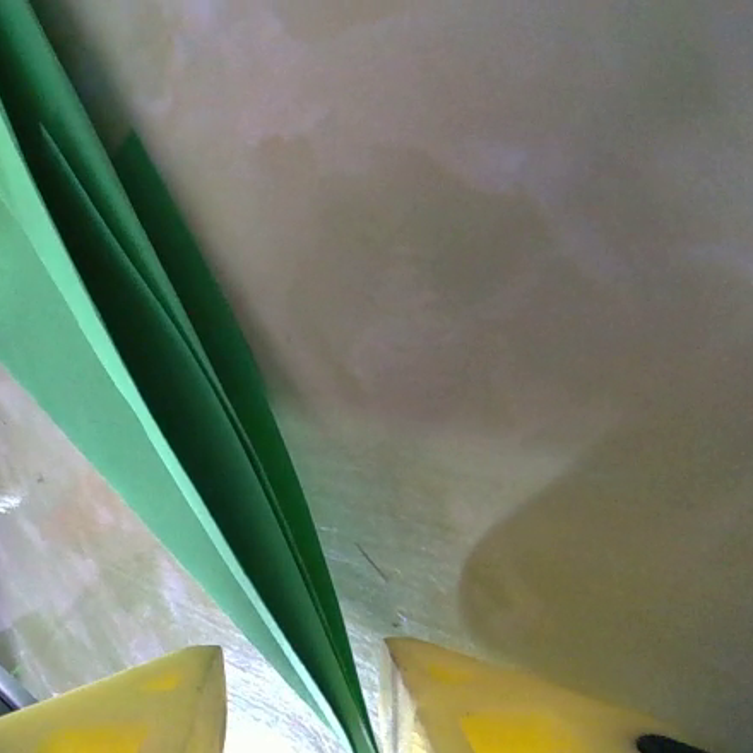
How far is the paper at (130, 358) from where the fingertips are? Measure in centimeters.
roughly 5 centimeters
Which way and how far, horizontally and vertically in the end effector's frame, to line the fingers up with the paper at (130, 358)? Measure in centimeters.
3 centimeters left and 4 centimeters up
